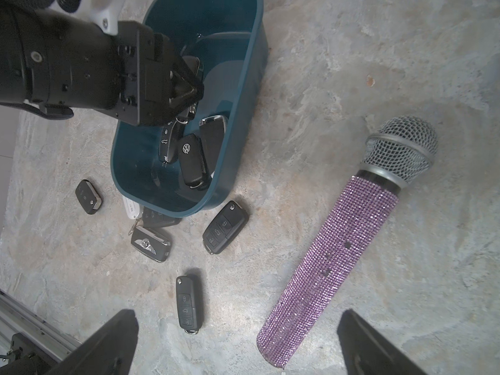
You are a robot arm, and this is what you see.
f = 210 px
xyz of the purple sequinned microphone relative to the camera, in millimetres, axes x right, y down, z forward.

[127, -35, 161]

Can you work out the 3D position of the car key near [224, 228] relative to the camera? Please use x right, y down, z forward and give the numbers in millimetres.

[-15, 37, 258]

